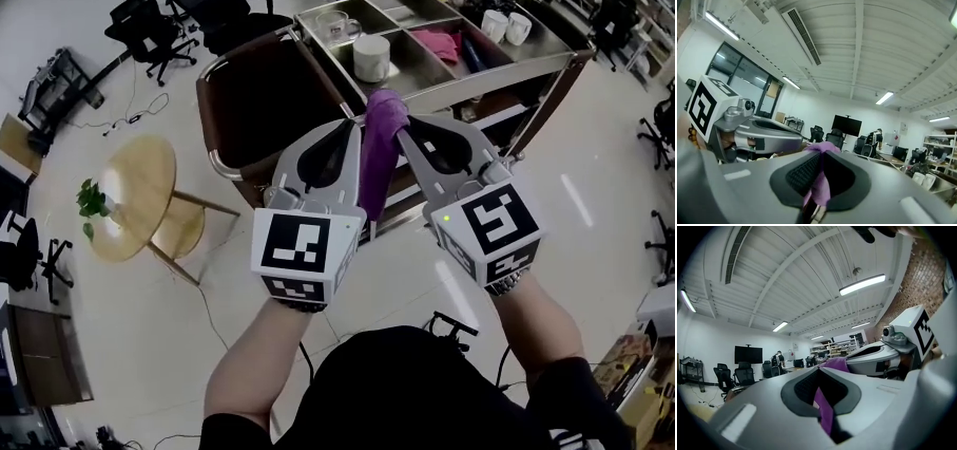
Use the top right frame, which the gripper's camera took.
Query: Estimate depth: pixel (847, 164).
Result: approx. 0.069 m
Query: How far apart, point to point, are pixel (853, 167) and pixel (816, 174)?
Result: approx. 0.062 m
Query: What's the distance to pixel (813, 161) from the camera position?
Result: approx. 0.090 m
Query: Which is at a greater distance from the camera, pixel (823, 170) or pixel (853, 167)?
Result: pixel (823, 170)
